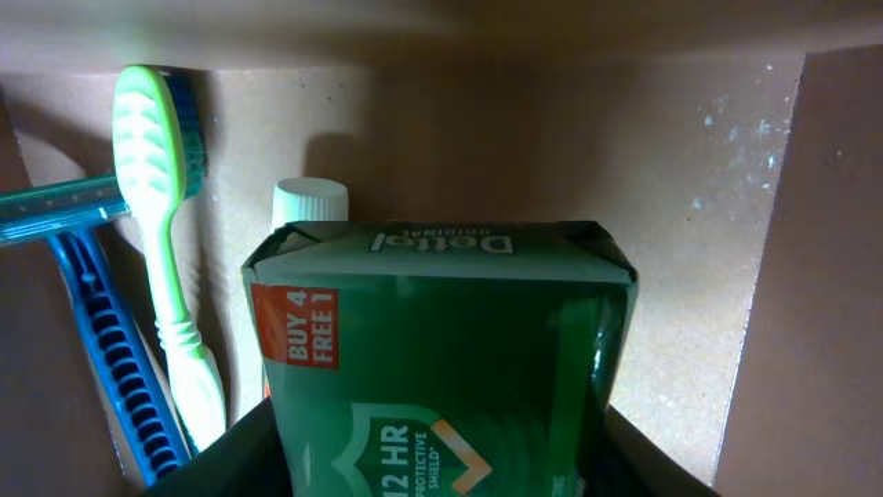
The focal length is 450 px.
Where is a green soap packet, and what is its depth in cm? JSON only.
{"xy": [439, 329], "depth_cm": 6.0}
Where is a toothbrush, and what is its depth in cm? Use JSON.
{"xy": [148, 142], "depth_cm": 9.1}
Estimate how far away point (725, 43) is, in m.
0.097
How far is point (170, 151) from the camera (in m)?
0.092
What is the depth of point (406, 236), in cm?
7.2
